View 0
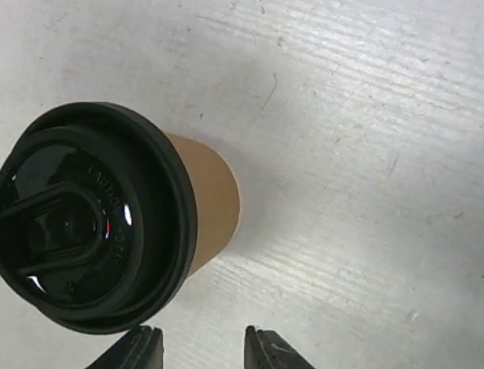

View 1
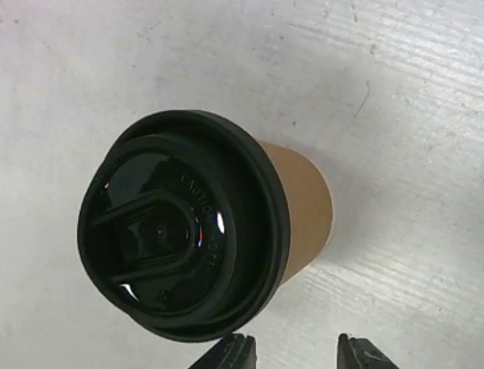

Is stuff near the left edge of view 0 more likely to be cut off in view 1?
No
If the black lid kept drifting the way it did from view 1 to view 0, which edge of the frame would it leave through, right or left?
Left
